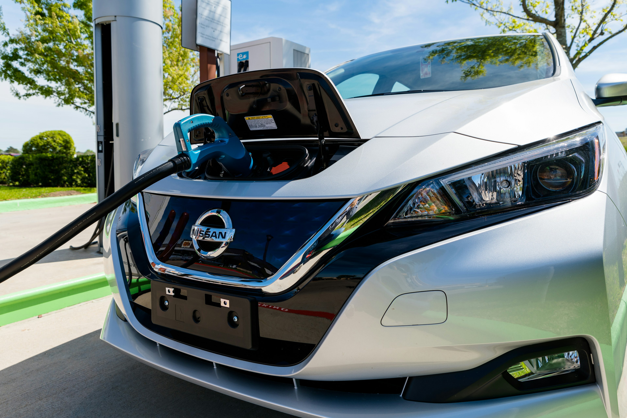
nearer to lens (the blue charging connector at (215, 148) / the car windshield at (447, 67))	the blue charging connector
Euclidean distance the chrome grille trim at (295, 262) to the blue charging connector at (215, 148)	46 cm
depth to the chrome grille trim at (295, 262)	145 cm
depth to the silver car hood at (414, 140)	156 cm
